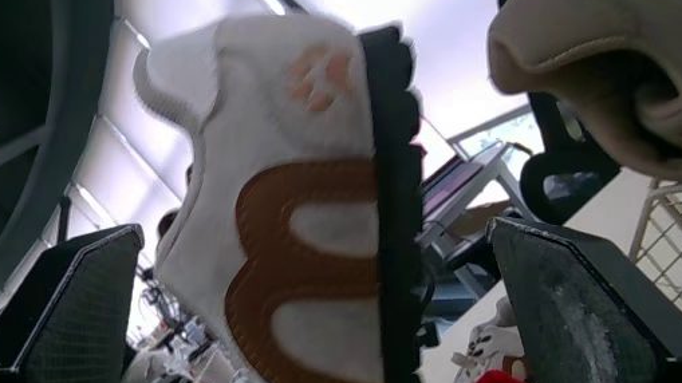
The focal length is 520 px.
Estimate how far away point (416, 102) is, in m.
0.129
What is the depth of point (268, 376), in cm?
12.6
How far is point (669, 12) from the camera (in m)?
0.161
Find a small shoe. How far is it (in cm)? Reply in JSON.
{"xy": [288, 251], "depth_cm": 12.2}
